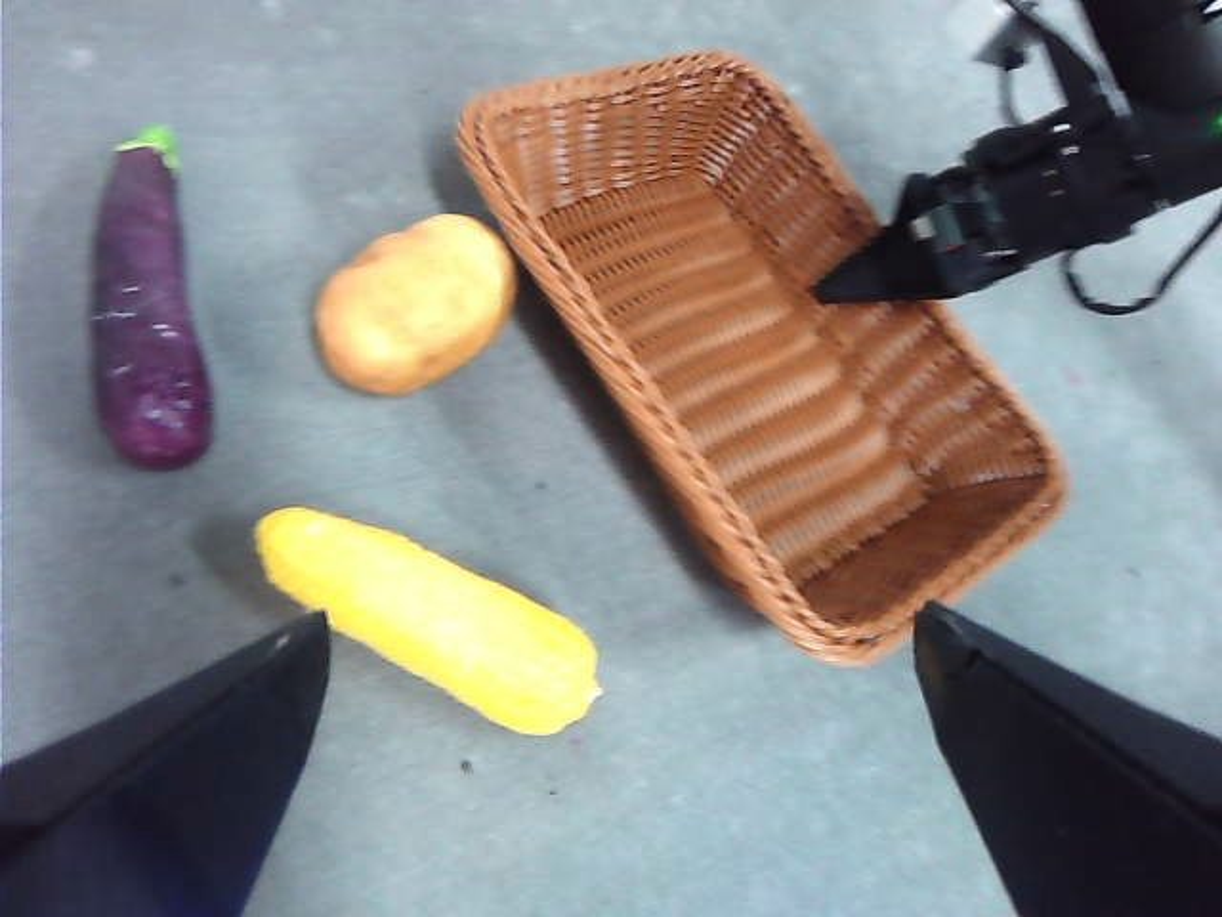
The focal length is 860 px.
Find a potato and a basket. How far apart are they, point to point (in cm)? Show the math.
Potato: pixel (413, 300), depth: about 34.7 cm
Basket: pixel (764, 344), depth: about 47.3 cm
Gap in the image plane: about 16.1 cm
Depth gap = 47.3 - 34.7 = 12.6 cm
Straight-line distance = sqrt(gap in the image plane^2 + depth gap^2) = sqrt(16.1^2 + 12.6^2) = 20.4 cm
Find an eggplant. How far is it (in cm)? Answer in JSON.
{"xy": [147, 304], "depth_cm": 32.5}
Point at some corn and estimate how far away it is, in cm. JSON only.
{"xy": [428, 619], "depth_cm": 30.7}
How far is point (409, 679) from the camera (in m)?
0.333
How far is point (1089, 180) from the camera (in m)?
0.360
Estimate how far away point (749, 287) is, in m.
0.490
